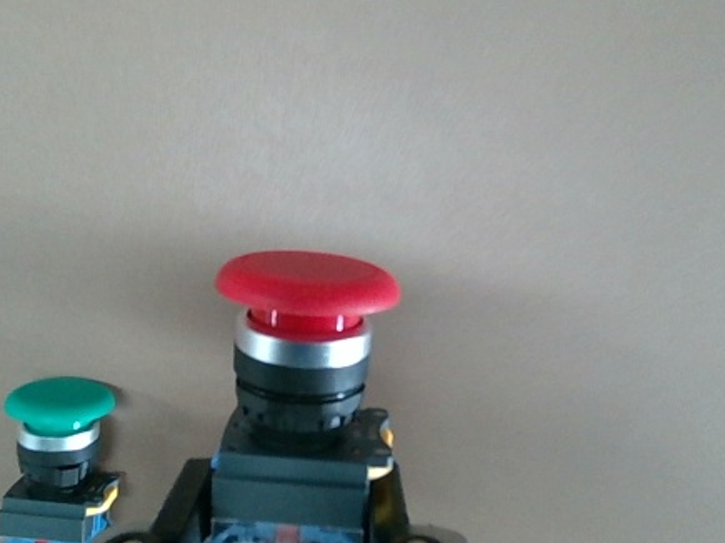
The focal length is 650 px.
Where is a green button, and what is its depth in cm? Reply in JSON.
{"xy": [59, 403], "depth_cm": 23.6}
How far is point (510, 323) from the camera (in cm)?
25.9
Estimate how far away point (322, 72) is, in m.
0.250
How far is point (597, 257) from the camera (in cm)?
25.7
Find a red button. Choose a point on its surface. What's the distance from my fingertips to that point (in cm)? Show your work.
Where the fingertips would meet: pixel (295, 500), depth ≈ 16.4 cm
Red button: pixel (305, 285), depth ≈ 13.6 cm
Forward = object depth − fingertip depth = 13.6 − 16.4 = -2.8 cm
Right of the fingertips ≈ 0.4 cm
Down from the fingertips ≈ -5.6 cm
Distance = √(forward² + right² + down²) = √((-2.8)² + 0.4² + (-5.6)²) = 6.3 cm
